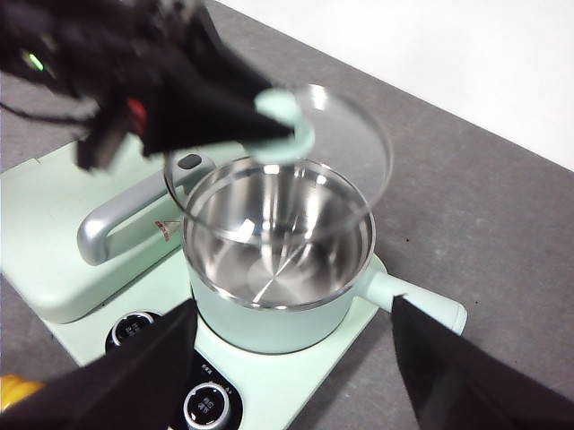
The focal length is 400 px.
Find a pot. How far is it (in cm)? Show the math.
Position in the image: (280, 284)
Opposite edges: (310, 160), (330, 332)
Size in pixels = √((330 − 310)² + (332 − 160)²) = 173 px
Real size ≈ 15.0 cm
Depth = focal length × real size / size in pixels = 400 × 15.0 / 173 = 34.7 cm
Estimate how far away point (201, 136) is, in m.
0.24
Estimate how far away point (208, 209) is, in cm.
34.0
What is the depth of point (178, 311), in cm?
11.0
